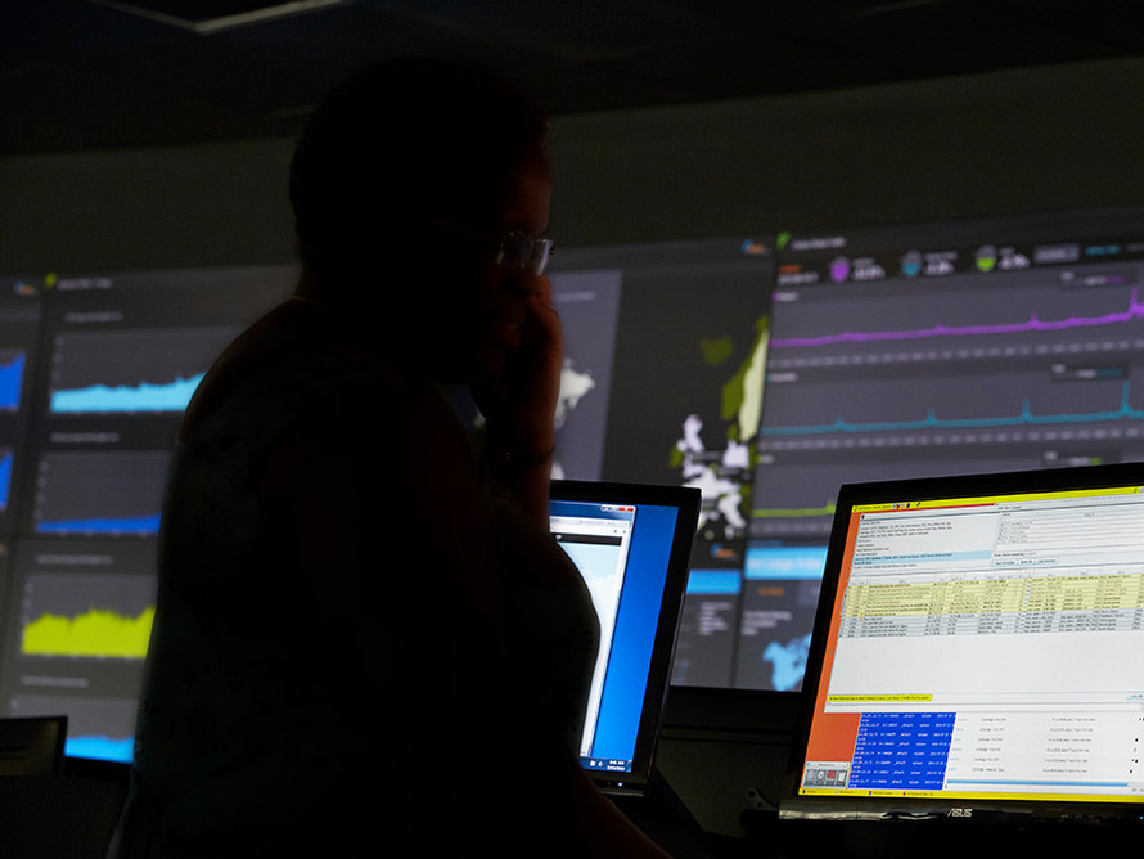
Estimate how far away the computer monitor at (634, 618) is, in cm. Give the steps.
Endpoints: (628, 483), (608, 793)
Actual span: about 29.1 cm
Apparent span = sqrt((628 - 608)^2 + (793 - 483)^2) = 311 px
Focal length: about 3270 px
Depth = focal length * actual span / apparent span = 3270 * 29.1 / 311 = 306.0 cm
